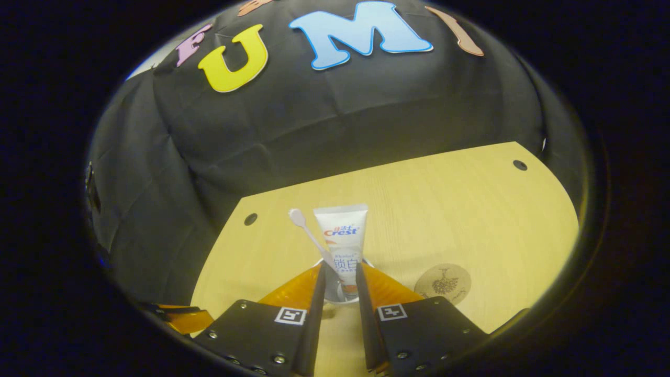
shallower of the spot at pixel (212, 234) and the spot at pixel (330, 118):
spot at pixel (330, 118)
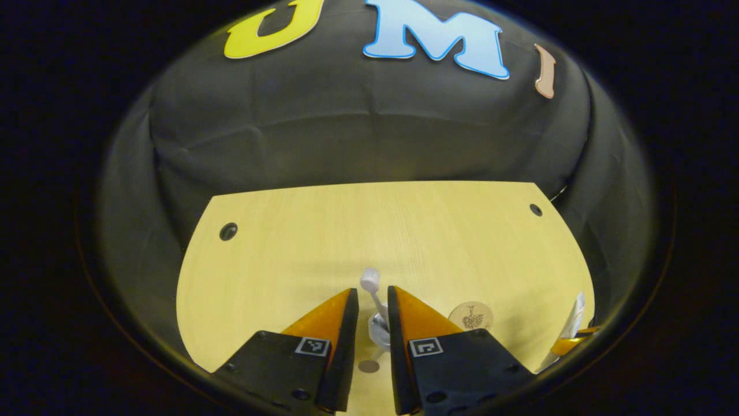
shallower of the spot at pixel (299, 277) and the spot at pixel (446, 168):
spot at pixel (299, 277)
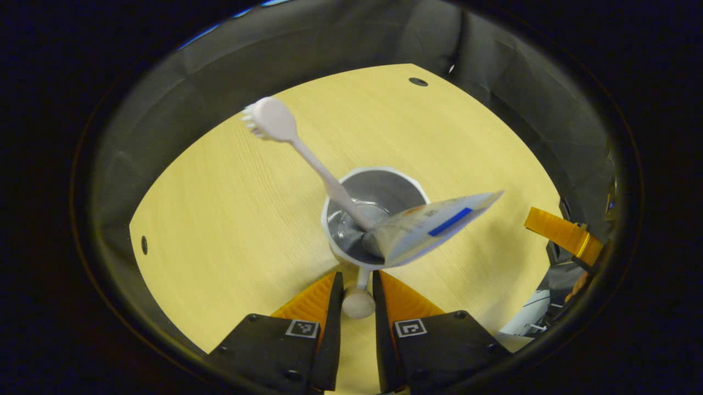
shallower of the spot at pixel (268, 187) and the spot at pixel (296, 275):
spot at pixel (296, 275)
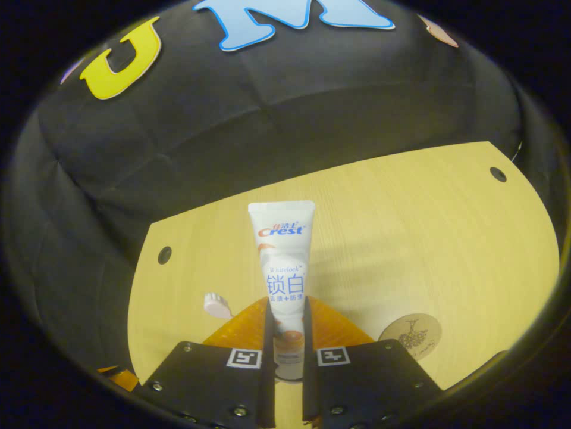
shallower of the spot at pixel (383, 220) and the spot at pixel (347, 287):
spot at pixel (347, 287)
